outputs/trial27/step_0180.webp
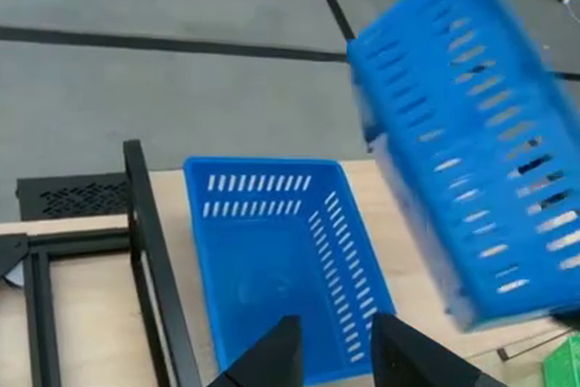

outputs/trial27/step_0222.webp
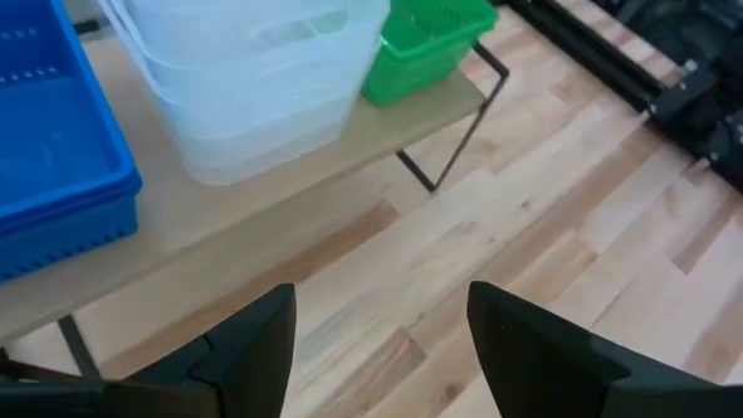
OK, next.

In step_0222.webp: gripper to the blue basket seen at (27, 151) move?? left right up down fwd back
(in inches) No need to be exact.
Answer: left 8 inches, up 1 inch, forward 6 inches
